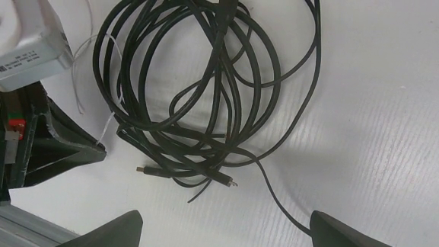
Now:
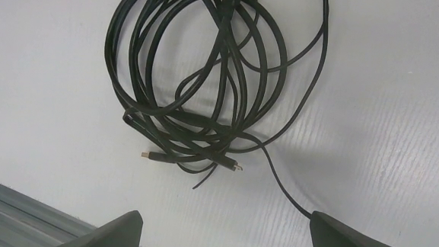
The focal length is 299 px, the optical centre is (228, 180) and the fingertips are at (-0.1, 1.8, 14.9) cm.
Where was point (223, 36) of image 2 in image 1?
[218, 54]
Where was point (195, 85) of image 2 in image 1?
[190, 102]
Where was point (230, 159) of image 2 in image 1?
[224, 175]
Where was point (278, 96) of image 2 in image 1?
[273, 111]
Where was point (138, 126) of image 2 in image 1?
[132, 141]
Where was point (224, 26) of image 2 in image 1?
[216, 42]
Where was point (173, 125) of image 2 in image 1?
[168, 140]
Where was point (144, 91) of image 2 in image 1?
[137, 107]
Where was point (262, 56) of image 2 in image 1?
[255, 71]
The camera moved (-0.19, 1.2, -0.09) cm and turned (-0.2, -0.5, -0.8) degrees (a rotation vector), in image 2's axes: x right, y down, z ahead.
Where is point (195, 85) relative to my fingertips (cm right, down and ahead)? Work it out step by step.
Same point in image 1: (190, 102)
Lens distortion: small
Corrected for the turn = (190, 102) rotated by (0.2, 0.5, 0.8) degrees = (194, 100)
Parallax in y = 100 - 85 = 15 px
Pixels from centre = 100 - 180 = -80 px
Depth = (focal length * move down - pixels from centre * move ahead) / parallax = (299 * 1.2 - (-80) * (-0.09)) / 15 = (358.8 - 7.2) / 15 = 351.6 / 15 = 23.4 cm
Right of the camera = (x - centre x) * depth / focal length = (195 - 228) * 23.4 / 299 = -2.6 cm
Down from the camera = (y - centre y) * depth / focal length = (85 - 180) * 23.4 / 299 = -7.4 cm
Offset = (right, down, depth) - fingertips = (-2.6, -7.4, 23.4) - (-0.1, 1.8, 14.9) = (-2.5, -9.2, 8.5) cm
Between the fingers? no
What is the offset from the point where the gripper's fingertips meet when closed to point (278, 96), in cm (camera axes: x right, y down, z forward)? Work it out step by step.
Same point in image 1: (273, 111)
Lens distortion: small, but the parallax is too slight for a reliable depth
Estimated depth ~ 24.9 cm
Right of the camera = (x - centre x) * depth / focal length = (278 - 228) * 24.9 / 299 = 4.2 cm
Down from the camera = (y - centre y) * depth / focal length = (96 - 180) * 24.9 / 299 = -7.0 cm
Offset = (right, down, depth) - fingertips = (4.2, -7.0, 24.9) - (-0.1, 1.8, 14.9) = (4.3, -8.8, 10.0) cm
Between the fingers? no
